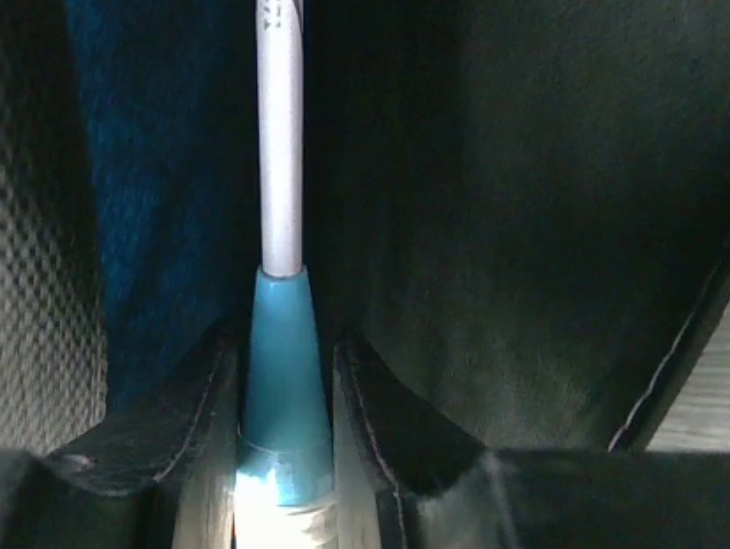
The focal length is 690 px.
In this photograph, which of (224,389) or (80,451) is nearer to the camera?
(80,451)

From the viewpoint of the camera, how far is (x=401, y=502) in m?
0.059

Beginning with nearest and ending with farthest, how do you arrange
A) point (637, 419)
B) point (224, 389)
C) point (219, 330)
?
point (224, 389)
point (219, 330)
point (637, 419)

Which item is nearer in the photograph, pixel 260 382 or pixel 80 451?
pixel 80 451

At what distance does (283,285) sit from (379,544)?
0.193ft

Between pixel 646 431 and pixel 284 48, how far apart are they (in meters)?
0.123

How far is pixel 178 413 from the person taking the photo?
9.2 cm

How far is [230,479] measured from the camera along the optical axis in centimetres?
12.4

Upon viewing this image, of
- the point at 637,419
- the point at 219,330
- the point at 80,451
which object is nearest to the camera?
the point at 80,451

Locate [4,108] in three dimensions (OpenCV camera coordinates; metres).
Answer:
(-0.053, -0.024, 0.096)

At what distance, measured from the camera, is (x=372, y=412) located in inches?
3.77

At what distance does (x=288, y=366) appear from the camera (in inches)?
4.76

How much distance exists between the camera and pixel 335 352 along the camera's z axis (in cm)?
13.1

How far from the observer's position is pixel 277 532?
4.96 inches

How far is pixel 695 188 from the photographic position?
13.4 cm

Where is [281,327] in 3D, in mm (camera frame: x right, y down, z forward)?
(-15, 9, 120)

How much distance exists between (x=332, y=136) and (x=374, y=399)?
0.089 m

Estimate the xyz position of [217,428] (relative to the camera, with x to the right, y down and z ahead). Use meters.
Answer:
(-0.022, 0.023, 0.103)

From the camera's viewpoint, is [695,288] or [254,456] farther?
[695,288]

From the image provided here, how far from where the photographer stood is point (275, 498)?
124 millimetres

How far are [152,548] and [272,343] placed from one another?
2.43 inches

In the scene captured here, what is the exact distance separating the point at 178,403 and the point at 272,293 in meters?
0.030

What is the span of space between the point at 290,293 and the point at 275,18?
4.6cm
